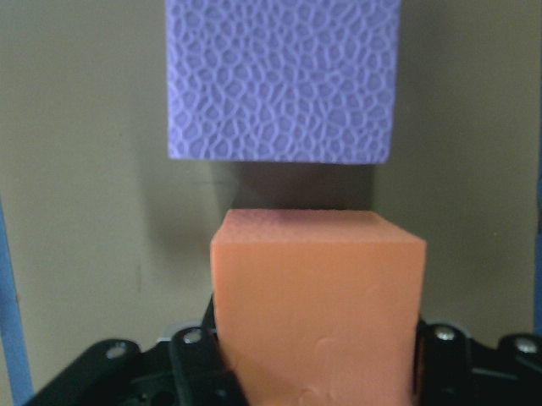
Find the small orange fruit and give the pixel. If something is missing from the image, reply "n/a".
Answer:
n/a
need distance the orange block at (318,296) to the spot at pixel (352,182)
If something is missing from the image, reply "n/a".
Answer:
About 7.6 centimetres.
